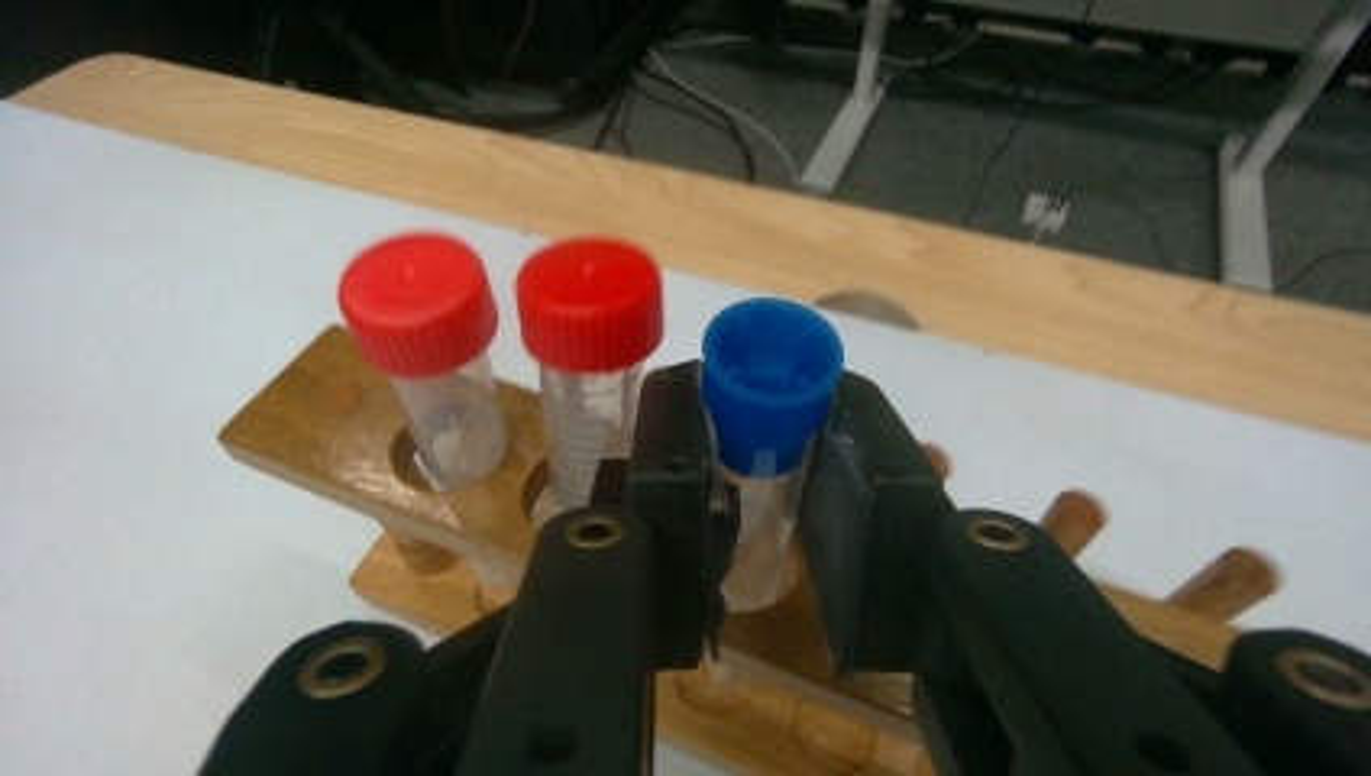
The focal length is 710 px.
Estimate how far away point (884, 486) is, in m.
0.072
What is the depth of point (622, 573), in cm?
6.3
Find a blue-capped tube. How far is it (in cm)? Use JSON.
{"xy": [774, 347], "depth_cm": 8.5}
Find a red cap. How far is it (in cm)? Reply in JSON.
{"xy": [415, 299], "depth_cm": 9.7}
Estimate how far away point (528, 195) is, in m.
0.369
